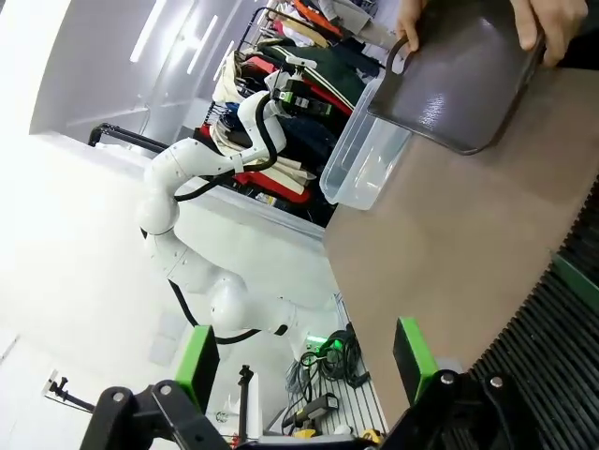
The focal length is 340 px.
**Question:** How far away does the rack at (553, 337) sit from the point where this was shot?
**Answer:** 26.0 cm.

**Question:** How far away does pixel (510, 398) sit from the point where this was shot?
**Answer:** 8.9 cm.

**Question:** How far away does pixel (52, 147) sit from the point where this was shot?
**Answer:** 164.1 cm.

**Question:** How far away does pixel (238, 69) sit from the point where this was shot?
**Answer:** 175.5 cm.

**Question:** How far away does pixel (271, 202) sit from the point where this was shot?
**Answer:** 263.1 cm.

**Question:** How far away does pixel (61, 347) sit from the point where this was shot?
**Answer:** 222.6 cm.

